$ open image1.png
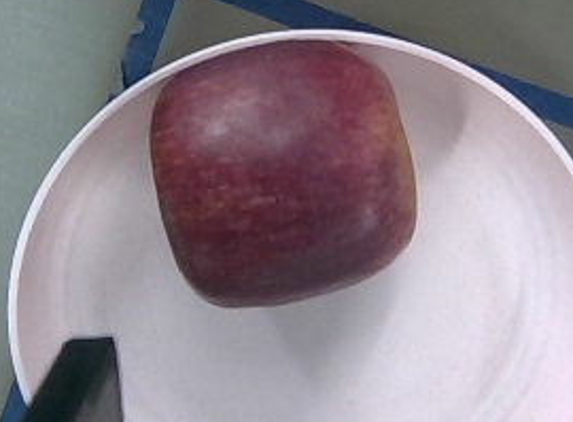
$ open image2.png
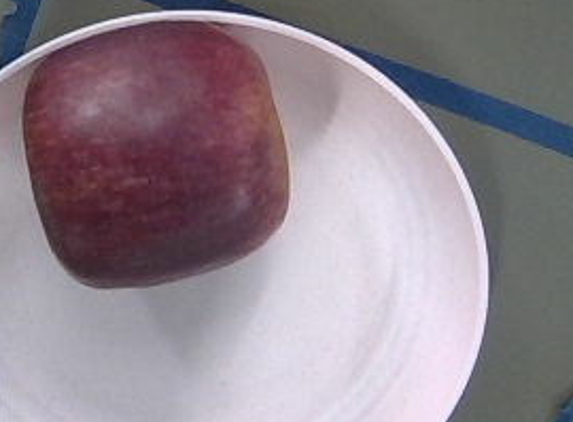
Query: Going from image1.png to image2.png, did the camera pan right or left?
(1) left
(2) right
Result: 2
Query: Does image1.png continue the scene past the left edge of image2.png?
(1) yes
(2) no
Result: 1
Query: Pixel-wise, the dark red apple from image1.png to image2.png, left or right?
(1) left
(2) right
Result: 1
